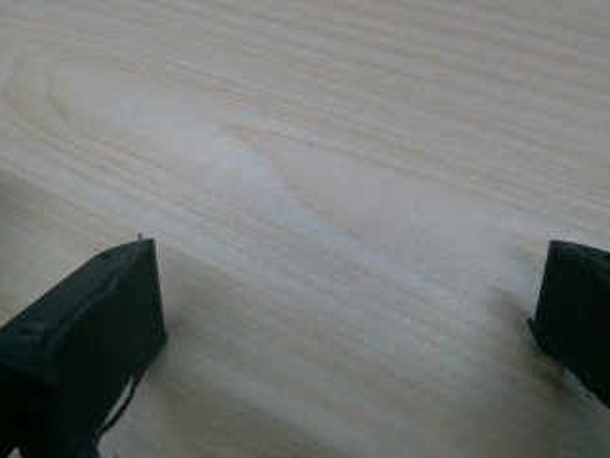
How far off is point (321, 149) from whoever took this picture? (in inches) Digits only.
4.8
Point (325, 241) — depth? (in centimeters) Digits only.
10.8
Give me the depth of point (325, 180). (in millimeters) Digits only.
117
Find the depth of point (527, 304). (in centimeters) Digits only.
9.9
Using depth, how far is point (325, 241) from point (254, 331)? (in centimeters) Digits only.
2.9
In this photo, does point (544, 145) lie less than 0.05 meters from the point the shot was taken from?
no
